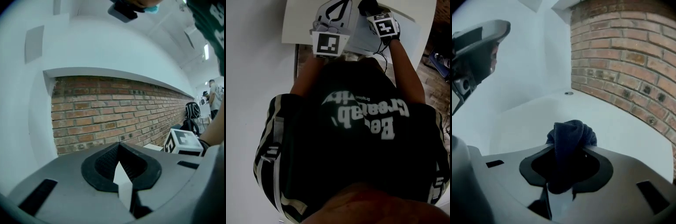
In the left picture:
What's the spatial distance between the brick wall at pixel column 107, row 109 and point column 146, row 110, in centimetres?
Somewhere around 42.3 centimetres.
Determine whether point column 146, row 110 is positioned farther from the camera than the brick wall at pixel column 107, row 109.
yes
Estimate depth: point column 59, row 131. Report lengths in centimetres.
I'd say 38.7 centimetres.
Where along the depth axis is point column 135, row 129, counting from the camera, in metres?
Approximately 0.571 metres.
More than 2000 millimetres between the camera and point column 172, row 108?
no
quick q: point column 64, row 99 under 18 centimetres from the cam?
no
